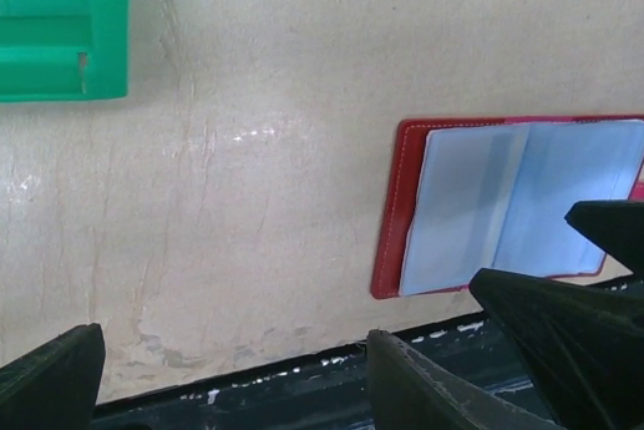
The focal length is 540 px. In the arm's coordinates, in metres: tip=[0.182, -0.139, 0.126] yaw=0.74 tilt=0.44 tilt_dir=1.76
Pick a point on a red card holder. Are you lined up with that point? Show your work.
Red card holder: pixel (412, 132)
Going straight down, the gripper lands at: (181, 190)
Gap right in the image ~ 0.114 m
Gap up in the image ~ 0.023 m
Image right, in the arm's axes = (cos(yaw), sin(yaw)) = (cos(0.74), sin(0.74)) = (0.738, 0.674)
Image up, in the arm's axes = (-sin(yaw), cos(yaw)) = (-0.674, 0.738)
Move = gap right * image right + gap up * image up = 0.114 * (0.738, 0.674) + 0.023 * (-0.674, 0.738) = (0.069, 0.094) m
Goal = tip + move = (0.182, -0.139) + (0.069, 0.094) = (0.251, -0.045) m
Length of the move = sqrt(0.069**2 + 0.094**2) = 0.117 m
Lined up (within 0.02 m)? 0.117 >= 0.02, so no
